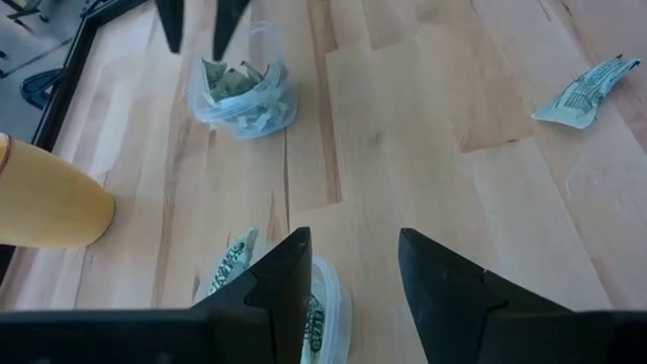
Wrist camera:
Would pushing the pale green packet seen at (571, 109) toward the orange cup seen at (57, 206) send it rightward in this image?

no

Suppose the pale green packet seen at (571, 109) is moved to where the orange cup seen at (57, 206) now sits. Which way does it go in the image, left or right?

left

